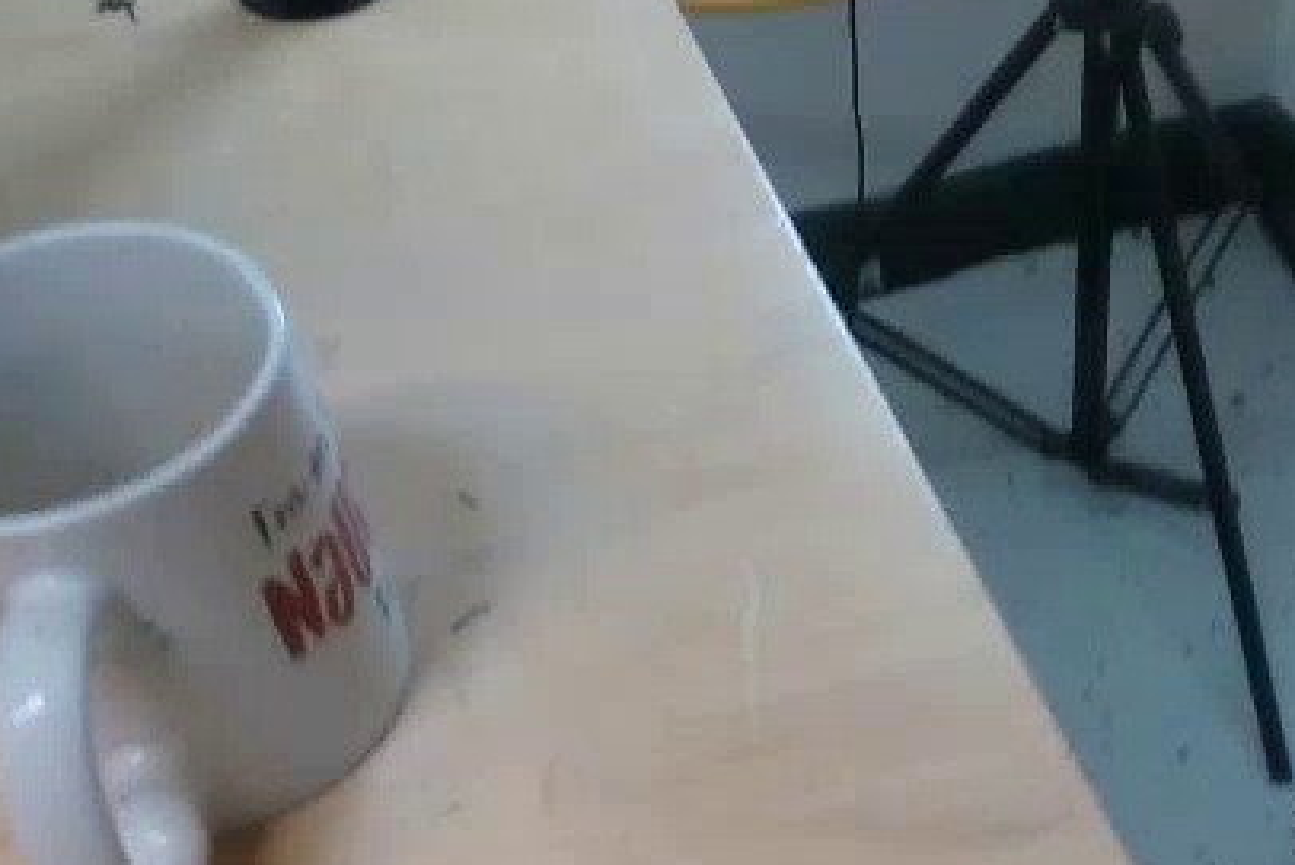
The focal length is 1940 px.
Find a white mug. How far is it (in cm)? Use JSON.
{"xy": [129, 544], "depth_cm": 33.5}
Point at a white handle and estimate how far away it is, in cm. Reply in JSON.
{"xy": [122, 863], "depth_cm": 33.3}
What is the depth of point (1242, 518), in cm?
132.5
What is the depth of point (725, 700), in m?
0.416
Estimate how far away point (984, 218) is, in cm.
150.7
